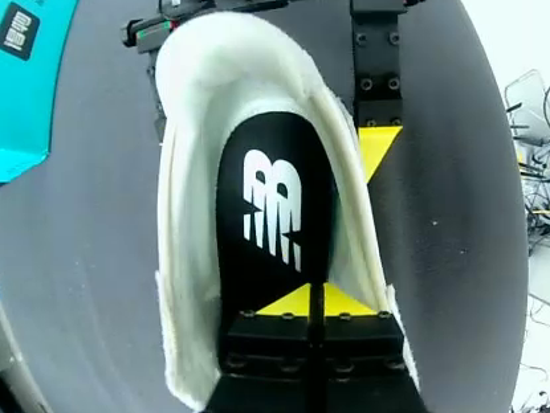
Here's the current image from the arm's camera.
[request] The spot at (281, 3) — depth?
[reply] ~9.1cm
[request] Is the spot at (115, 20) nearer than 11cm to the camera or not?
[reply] No
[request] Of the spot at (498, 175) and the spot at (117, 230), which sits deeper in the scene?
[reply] The spot at (117, 230)
